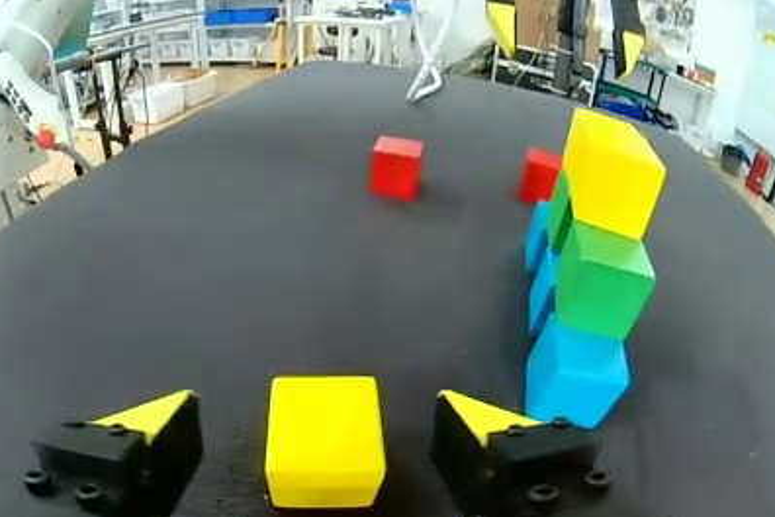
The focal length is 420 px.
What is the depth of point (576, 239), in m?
0.12
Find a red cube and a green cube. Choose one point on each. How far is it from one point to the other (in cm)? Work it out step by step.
Red cube: at (394, 161), depth: about 25.2 cm
Green cube: at (603, 288), depth: about 11.3 cm
Gap in the image plane: about 8.3 cm
Depth gap = 25.2 - 11.3 = 13.9 cm
Distance = sqrt(gap in the image plane^2 + depth gap^2) = sqrt(8.3^2 + 13.9^2) = 16.2 cm
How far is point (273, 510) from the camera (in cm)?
10.5
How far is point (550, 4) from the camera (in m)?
2.98
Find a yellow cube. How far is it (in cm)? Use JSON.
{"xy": [325, 439], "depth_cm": 9.6}
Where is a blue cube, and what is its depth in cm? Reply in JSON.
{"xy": [578, 371], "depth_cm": 11.4}
